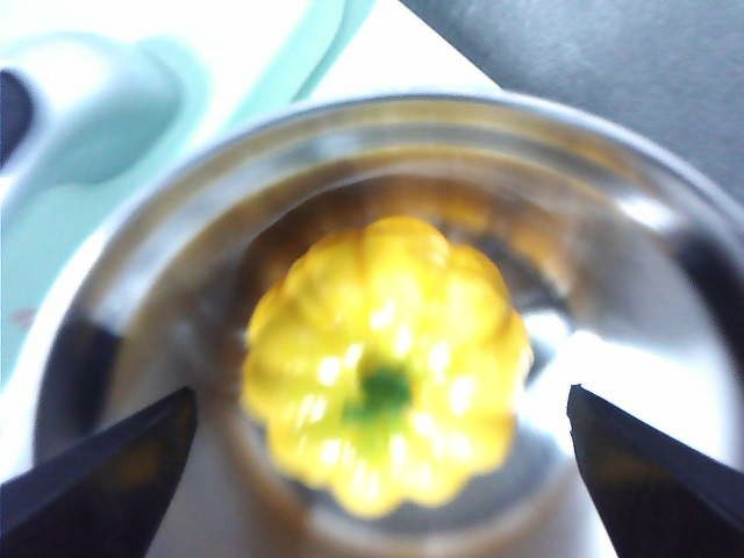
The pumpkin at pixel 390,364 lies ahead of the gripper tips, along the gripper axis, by 7 millimeters.
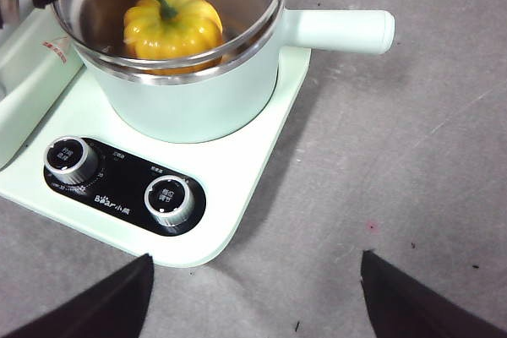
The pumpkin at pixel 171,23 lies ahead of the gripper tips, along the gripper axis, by 221 millimeters.
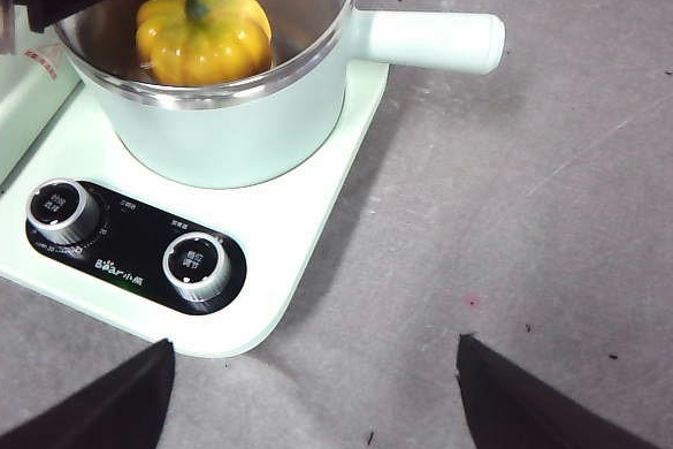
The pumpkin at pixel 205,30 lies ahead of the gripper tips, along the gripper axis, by 219 millimeters.
